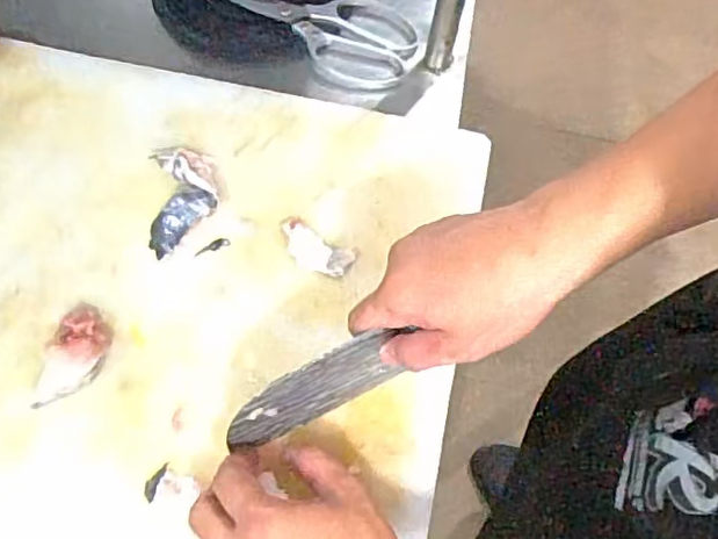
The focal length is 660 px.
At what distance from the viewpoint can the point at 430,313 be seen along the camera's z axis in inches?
14.22

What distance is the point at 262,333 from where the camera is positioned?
0.50m

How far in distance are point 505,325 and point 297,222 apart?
8.67 inches

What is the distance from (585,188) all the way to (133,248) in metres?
0.34

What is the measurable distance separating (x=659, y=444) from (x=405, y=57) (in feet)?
1.27

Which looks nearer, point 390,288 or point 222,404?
point 390,288

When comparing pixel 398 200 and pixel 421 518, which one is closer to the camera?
pixel 421 518

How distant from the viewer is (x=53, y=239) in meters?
0.54

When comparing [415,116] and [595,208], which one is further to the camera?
[415,116]

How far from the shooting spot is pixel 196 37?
600 millimetres

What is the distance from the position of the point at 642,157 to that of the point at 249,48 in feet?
1.26

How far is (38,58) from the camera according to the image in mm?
592

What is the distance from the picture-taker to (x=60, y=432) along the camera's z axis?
460 millimetres

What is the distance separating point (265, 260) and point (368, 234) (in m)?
0.08

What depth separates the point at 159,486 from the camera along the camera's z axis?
44.6cm

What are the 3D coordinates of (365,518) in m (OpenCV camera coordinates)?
(0.004, 0.141, 0.375)

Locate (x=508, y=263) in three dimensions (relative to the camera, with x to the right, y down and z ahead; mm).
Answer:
(79, -3, 352)

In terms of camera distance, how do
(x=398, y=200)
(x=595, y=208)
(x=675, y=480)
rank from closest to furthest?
(x=595, y=208), (x=675, y=480), (x=398, y=200)

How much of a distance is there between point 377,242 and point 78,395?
0.810 ft

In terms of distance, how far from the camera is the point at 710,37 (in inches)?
67.30

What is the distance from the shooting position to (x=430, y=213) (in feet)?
1.77

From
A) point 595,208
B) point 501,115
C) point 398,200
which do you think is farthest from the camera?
point 501,115

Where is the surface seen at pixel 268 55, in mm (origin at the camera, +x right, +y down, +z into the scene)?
(-82, -193, 599)
